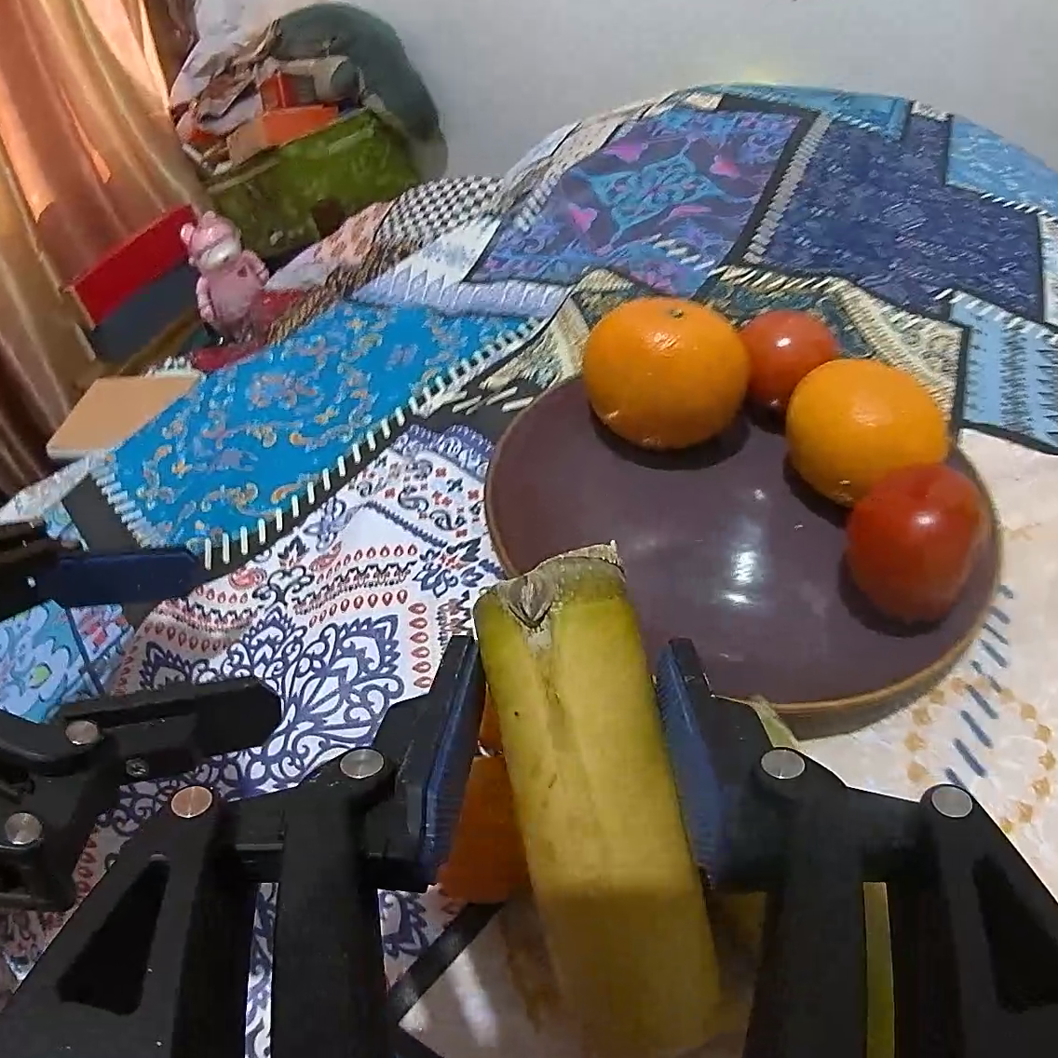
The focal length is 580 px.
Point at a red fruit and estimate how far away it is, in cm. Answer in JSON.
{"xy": [915, 535], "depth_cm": 14.0}
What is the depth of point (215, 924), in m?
0.049
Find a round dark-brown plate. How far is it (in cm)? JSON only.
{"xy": [729, 552], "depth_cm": 19.7}
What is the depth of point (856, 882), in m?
0.052
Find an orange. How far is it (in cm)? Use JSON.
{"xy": [662, 363], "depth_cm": 20.7}
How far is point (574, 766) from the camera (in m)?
0.093
